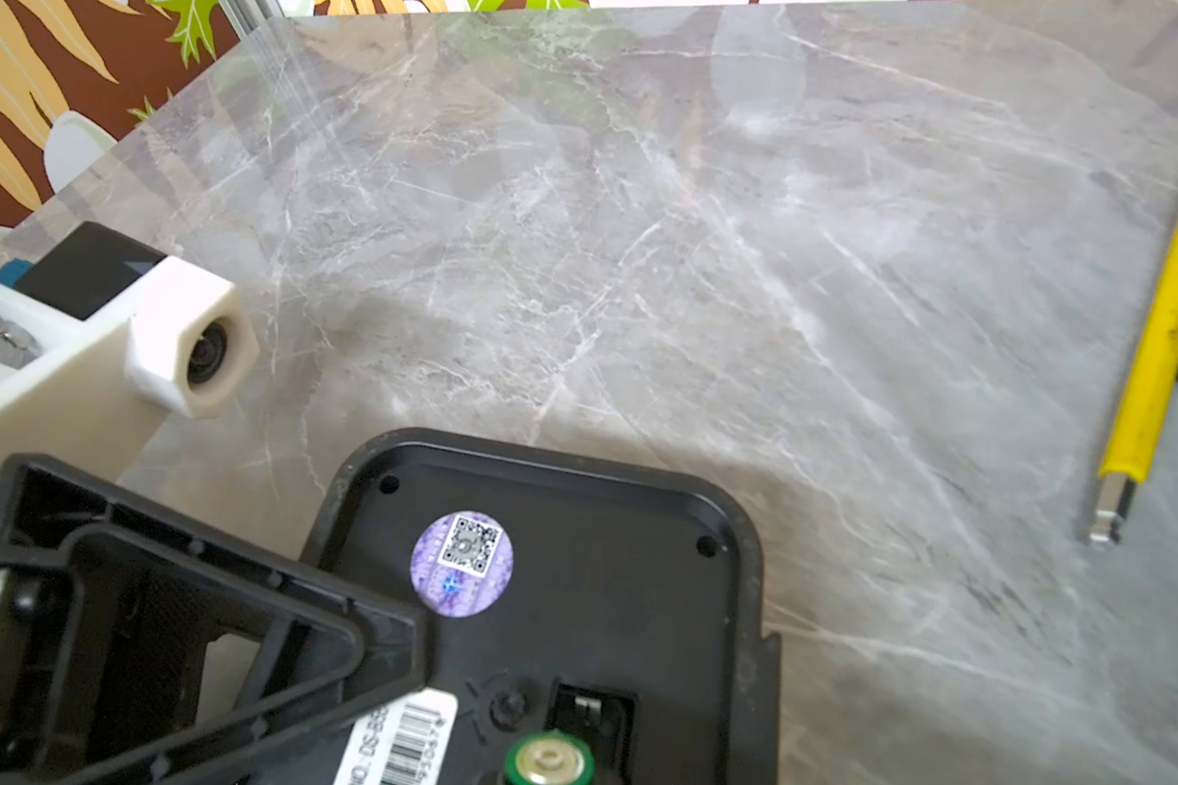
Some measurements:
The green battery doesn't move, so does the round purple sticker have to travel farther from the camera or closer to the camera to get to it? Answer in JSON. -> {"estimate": "closer"}
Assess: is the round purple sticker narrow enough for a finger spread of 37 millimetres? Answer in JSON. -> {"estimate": true}
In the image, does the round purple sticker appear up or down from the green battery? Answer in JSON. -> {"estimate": "up"}
